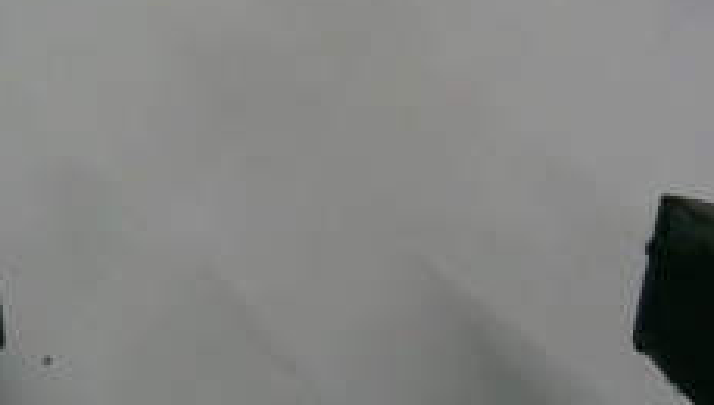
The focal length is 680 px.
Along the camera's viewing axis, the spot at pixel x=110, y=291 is 12.1 centimetres out.
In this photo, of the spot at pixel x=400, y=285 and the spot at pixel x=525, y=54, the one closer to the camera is the spot at pixel x=400, y=285.
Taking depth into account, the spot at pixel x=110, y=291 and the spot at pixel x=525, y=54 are 10.4 centimetres apart.
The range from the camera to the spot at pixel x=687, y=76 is 16.3 centimetres.
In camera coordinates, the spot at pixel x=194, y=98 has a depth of 14.1 centimetres.
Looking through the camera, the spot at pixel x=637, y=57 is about 16.3 centimetres away.
